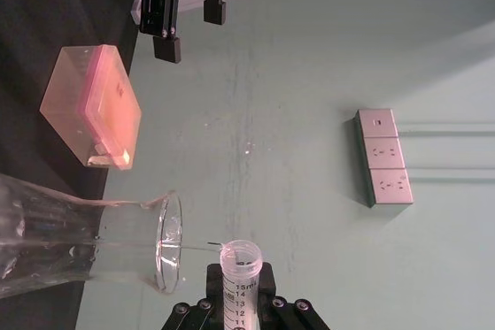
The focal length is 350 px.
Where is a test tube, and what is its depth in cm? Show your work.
Pixel: (240, 279)
Opposite edges: (223, 291), (258, 291)
Size in pixels = 258 − 223 = 35 px
True size ≈ 1.4 cm
Depth = focal length × true size ÷ size in pixels = 350 × 1.4 ÷ 35 = 14.0 cm
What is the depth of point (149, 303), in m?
0.721
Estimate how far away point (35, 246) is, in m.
0.140
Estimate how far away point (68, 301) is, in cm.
37.0
